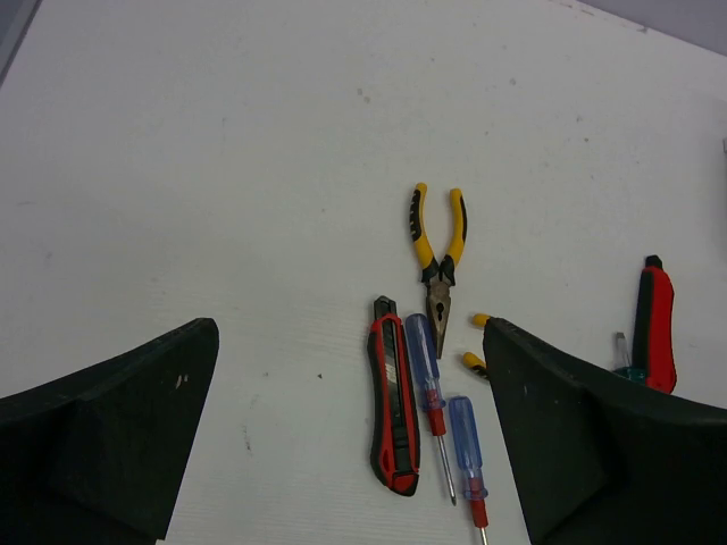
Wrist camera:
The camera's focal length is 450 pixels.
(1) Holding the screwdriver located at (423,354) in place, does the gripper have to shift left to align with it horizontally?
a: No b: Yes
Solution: a
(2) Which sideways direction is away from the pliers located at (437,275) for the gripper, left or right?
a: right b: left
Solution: b
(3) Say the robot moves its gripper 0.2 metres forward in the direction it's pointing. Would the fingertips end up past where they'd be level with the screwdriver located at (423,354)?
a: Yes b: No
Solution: a
